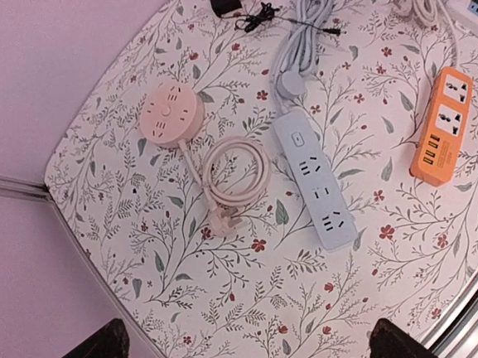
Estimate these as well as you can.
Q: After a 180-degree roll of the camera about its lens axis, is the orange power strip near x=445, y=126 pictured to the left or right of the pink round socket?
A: left
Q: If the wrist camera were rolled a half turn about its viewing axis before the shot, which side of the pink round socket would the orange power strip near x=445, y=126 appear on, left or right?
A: left
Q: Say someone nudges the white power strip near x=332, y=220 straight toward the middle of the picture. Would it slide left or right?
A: left
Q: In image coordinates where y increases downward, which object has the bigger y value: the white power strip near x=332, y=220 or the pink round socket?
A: the white power strip
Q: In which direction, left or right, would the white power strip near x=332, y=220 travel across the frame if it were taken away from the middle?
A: right
